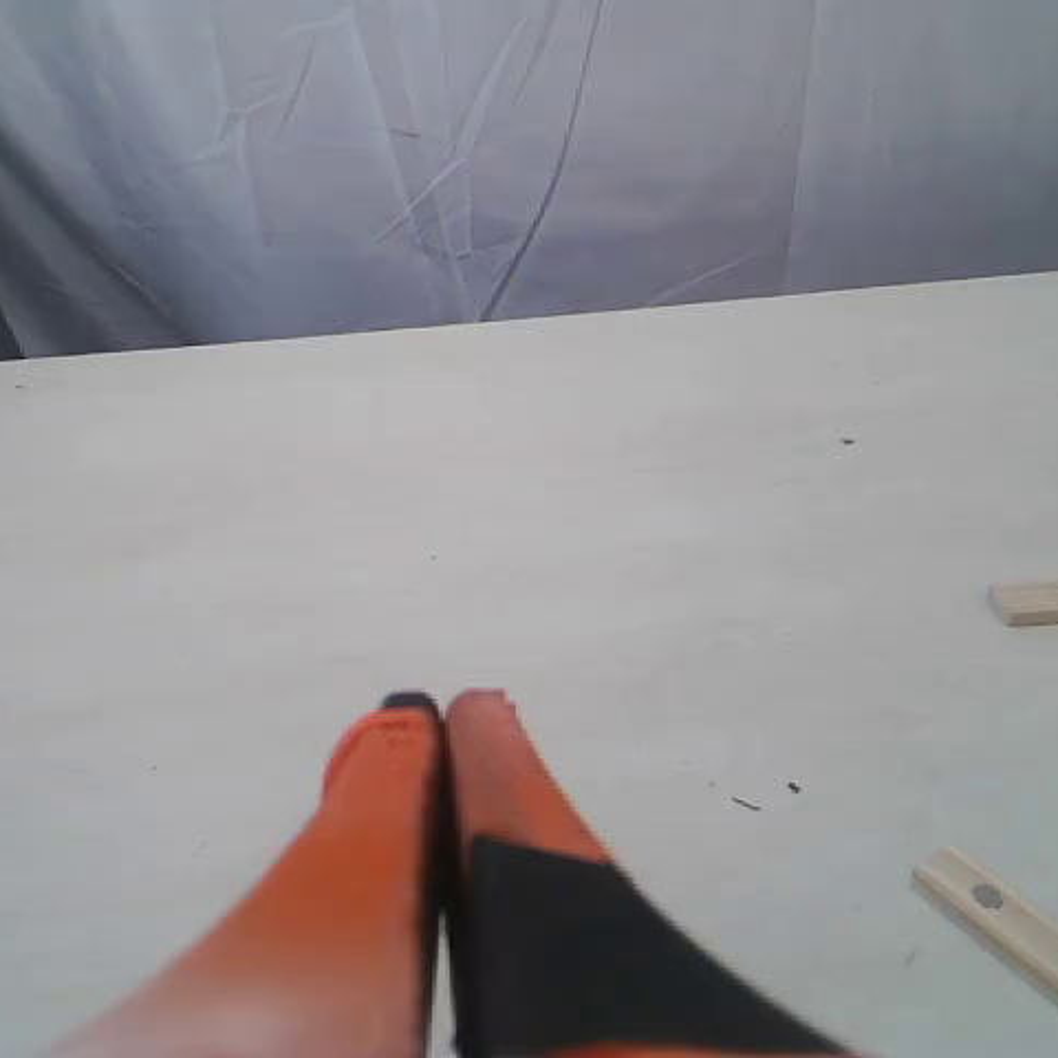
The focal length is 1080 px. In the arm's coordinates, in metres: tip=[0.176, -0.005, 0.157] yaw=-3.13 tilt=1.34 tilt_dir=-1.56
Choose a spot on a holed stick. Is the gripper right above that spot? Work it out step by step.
Holed stick: at (1037, 946)
Where the gripper would land: below the image
Error right in the image: about 0.153 m
Error up in the image: about 0.090 m
Image right, in the arm's axes = (cos(yaw), sin(yaw)) = (cos(-3.13), sin(-3.13)) = (-1.000, -0.012)
Image up, in the arm's axes = (-sin(yaw), cos(yaw)) = (0.012, -1.000)
Move = error right * image right + error up * image up = 0.153 * (-1.000, -0.012) + 0.090 * (0.012, -1.000) = (-0.152, -0.092) m
Target = tip + move = (0.176, -0.005) + (-0.152, -0.092) = (0.024, -0.097) m
Distance to move = sqrt((-0.152)^2 + (-0.092)^2) = 0.178 m
Lined up (within 0.02 m)? 0.178 >= 0.02, so no
